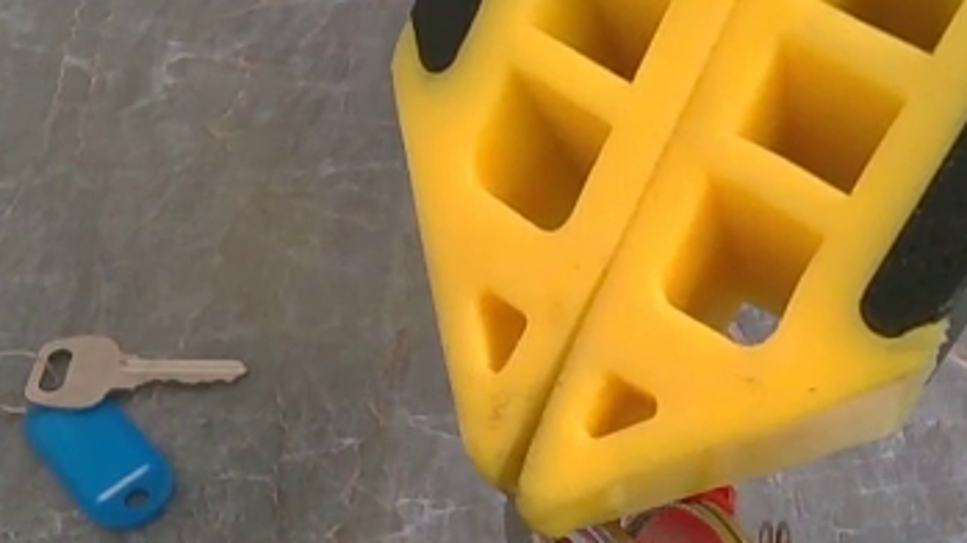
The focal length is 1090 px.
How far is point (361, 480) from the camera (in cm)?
27.7
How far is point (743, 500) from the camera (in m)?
0.28
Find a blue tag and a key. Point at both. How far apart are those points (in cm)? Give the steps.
Blue tag: pixel (117, 475), depth ≈ 26.5 cm
Key: pixel (81, 369), depth ≈ 28.3 cm
Difference across the image ≈ 3.1 cm
Depth difference = 28.3 - 26.5 = 1.8 cm
Distance = sqrt(difference across the image^2 + depth difference^2) = sqrt(3.1^2 + 1.8^2) = 3.6 cm
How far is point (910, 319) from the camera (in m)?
0.08
